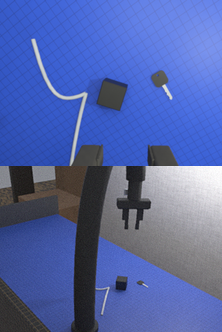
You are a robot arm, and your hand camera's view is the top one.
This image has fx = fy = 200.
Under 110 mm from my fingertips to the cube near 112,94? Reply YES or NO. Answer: NO
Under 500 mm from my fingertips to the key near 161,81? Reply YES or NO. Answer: YES
